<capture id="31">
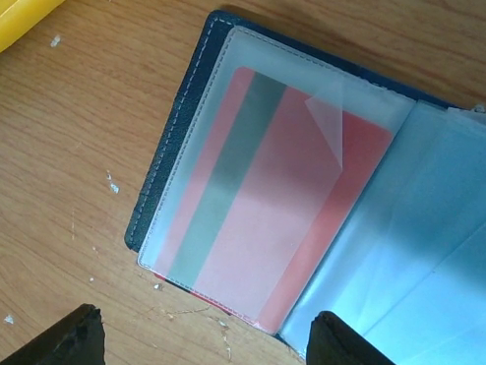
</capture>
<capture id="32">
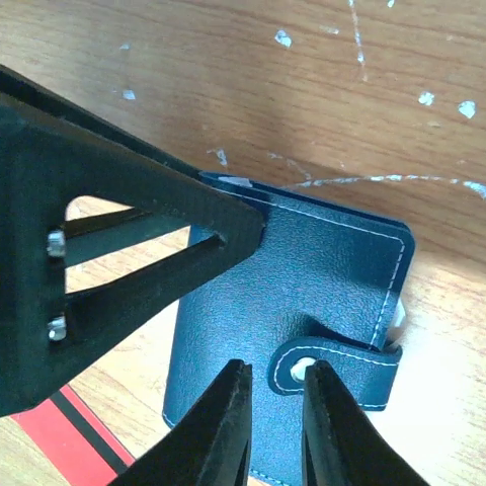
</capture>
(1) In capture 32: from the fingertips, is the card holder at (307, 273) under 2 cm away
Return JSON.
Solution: {"answer": false}
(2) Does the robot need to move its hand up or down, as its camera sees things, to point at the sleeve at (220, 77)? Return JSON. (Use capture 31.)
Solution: {"answer": "up"}
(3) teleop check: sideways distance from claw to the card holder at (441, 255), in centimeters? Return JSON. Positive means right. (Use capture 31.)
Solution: {"right_cm": 6.9}
